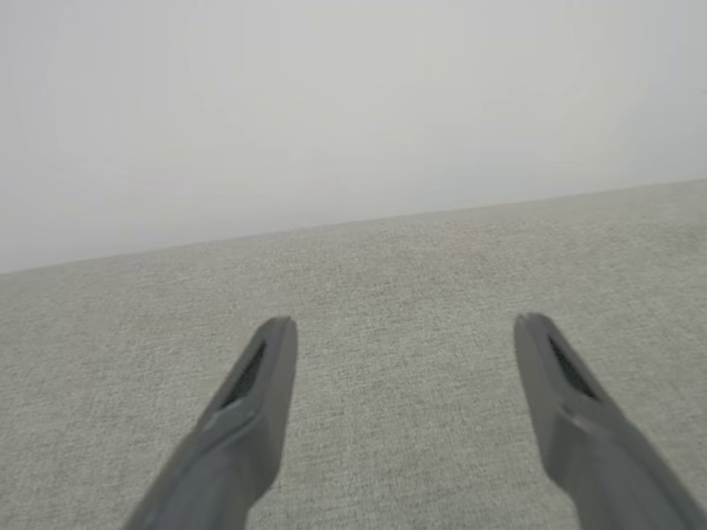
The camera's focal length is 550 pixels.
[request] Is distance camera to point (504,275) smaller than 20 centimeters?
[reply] nope
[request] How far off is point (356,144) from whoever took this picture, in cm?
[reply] 53.1 centimeters
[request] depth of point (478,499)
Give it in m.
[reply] 0.184 meters
